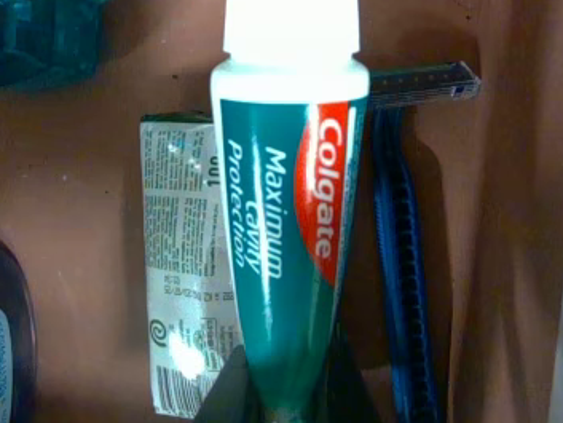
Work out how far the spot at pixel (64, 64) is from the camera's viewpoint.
5.8 in
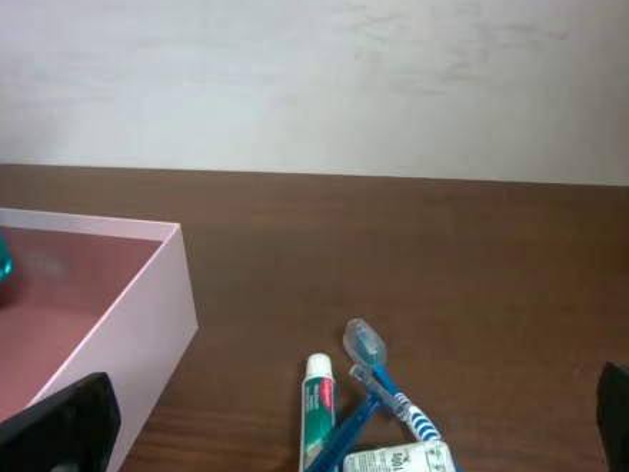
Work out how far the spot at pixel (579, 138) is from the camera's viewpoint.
22.7 in
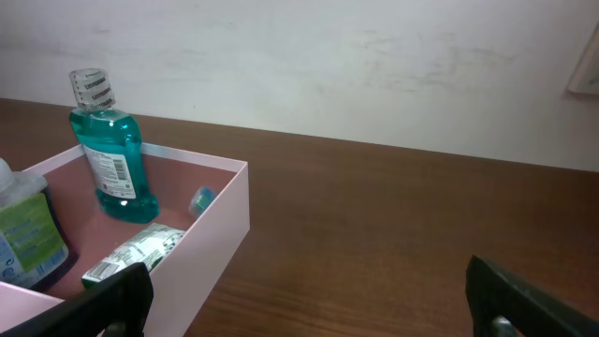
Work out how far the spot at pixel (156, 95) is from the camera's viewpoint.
25.8 in
